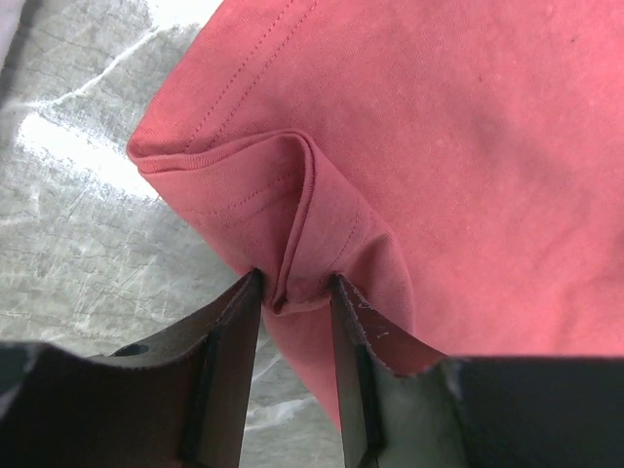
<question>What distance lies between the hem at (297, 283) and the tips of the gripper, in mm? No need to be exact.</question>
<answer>5 millimeters</answer>
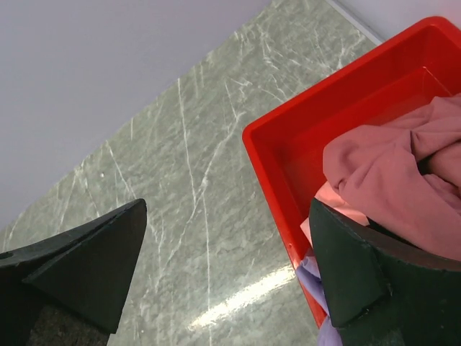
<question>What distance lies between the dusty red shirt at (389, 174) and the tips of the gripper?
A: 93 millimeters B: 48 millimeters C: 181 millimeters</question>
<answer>C: 181 millimeters</answer>
